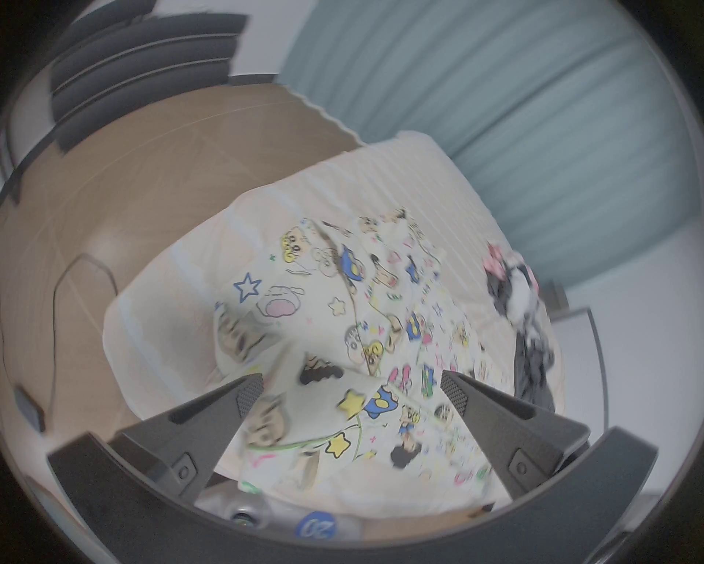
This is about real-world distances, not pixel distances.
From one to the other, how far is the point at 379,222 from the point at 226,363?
0.280m

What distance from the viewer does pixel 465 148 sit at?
1021 millimetres

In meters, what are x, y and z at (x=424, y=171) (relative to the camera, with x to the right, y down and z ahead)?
(0.258, -0.391, 0.594)

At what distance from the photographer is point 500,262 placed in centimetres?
59.7

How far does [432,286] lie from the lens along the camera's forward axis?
1.108ft

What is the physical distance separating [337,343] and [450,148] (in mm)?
1510

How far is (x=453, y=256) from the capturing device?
450mm

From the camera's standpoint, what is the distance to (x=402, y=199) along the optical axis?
420 millimetres

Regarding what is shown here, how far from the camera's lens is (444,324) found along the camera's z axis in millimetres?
318

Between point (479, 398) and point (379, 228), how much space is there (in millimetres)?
280

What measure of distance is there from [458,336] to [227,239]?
399mm

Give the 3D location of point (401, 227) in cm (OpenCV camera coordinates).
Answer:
(8.4, -9.1, 30.7)

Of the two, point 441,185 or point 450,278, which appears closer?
point 450,278

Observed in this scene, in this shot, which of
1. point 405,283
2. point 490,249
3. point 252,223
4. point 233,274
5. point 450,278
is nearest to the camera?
point 233,274

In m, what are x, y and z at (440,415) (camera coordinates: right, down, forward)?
(0.135, 0.203, 0.237)

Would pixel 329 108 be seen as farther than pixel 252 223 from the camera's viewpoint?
Yes

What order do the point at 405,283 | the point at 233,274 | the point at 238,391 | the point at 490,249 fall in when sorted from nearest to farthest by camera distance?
the point at 238,391 < the point at 233,274 < the point at 405,283 < the point at 490,249

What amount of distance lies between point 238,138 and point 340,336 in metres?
1.122

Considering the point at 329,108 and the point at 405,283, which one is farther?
the point at 329,108

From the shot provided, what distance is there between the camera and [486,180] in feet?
3.592

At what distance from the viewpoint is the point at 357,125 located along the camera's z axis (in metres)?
1.263

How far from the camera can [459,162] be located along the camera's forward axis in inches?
43.81

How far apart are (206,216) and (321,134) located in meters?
1.040
